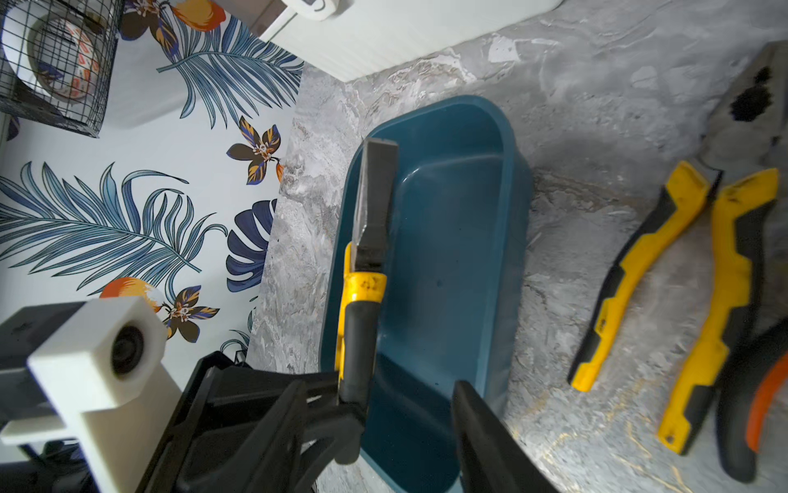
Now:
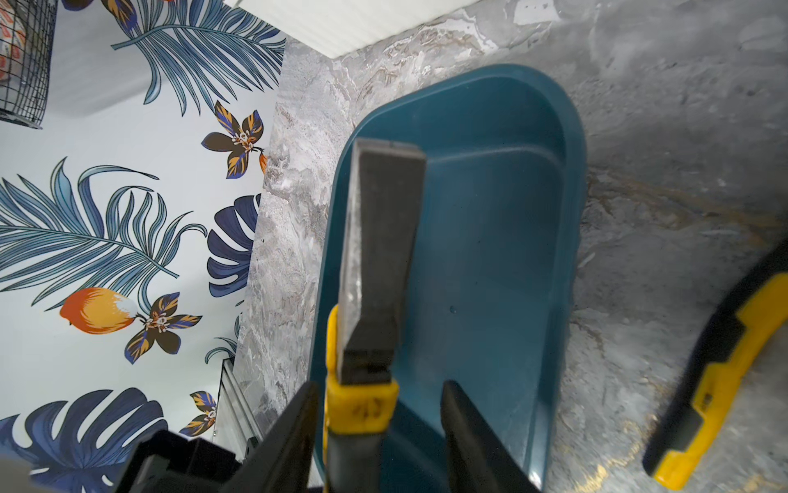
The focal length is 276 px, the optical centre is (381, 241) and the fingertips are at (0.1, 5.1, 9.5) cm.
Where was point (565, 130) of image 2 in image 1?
[503, 141]
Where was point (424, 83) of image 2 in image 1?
[420, 104]
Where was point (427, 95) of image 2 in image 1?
[419, 114]
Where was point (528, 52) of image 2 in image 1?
[498, 83]
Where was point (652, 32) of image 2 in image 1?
[579, 72]
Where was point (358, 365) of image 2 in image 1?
[364, 260]
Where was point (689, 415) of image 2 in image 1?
[593, 336]
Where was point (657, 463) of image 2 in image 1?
[574, 374]
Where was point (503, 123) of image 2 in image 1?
[473, 137]
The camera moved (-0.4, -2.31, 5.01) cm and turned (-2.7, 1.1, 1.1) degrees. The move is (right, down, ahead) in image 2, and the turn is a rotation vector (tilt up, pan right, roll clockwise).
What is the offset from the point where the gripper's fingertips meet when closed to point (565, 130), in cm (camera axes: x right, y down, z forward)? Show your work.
Same point in image 1: (503, 141)
Lens distortion: small
Without the rotation = (503, 141) rotated by (2.7, -1.1, -1.1) degrees = (497, 125)
Parallax in x = 497 - 565 = -68 px
Pixels from centre = 497 - 381 = 116 px
Depth = (focal length · move right - pixels from centre · move ahead) / parallax = (276 · (-0.4) - 116 · 5.01) / (-68) = (-110.4 - 581.16) / (-68) = -691.56 / (-68) = 10.2 cm
Right of the camera ≈ 6.8 cm
Down from the camera ≈ -3.8 cm
Offset = (right, down, depth) - fingertips = (6.8, -3.8, 10.2) - (0.1, 5.1, 9.5) = (6.7, -8.9, 0.7) cm
If I closed now, would that point be between the fingertips? no
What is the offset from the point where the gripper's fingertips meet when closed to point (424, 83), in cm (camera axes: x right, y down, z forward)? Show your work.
Same point in image 1: (420, 104)
Lens distortion: small, but non-square pixels can throw off triangulation
Depth by eye ≈ 24.8 cm
Right of the camera ≈ 3.9 cm
Down from the camera ≈ -13.3 cm
Offset = (right, down, depth) - fingertips = (3.9, -13.3, 24.8) - (0.1, 5.1, 9.5) = (3.8, -18.4, 15.3) cm
If I closed now, would that point be between the fingertips? no
